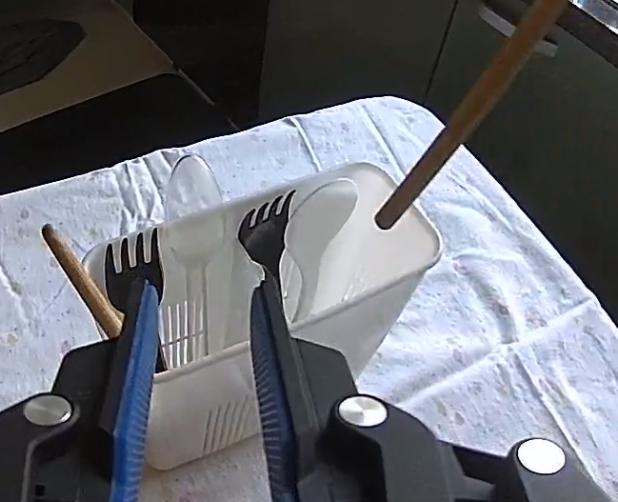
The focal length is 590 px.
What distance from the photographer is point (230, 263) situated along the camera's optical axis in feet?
0.886

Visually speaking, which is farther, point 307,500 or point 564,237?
point 564,237

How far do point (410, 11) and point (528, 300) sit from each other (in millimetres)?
546

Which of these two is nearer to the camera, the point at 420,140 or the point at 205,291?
the point at 205,291

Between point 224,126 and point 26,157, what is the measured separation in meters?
0.525

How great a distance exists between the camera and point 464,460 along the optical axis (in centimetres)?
8.2

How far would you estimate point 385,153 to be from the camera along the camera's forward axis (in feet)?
1.699

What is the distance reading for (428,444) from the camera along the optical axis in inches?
3.12

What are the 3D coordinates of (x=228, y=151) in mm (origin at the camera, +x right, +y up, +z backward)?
(-68, 83, -487)

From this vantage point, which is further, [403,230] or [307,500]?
[403,230]

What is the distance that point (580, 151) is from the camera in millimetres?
709

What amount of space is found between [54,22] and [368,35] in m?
1.284

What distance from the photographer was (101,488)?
6.9cm

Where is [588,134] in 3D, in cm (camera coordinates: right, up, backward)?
(36.5, 13.3, -68.8)

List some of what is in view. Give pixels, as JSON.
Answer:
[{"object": "wooden chopstick", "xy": [79, 279]}, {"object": "white utensil holder", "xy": [303, 296]}]

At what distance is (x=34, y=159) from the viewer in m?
1.361

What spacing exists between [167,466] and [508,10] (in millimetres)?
662

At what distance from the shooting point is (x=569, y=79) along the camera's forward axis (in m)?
0.669
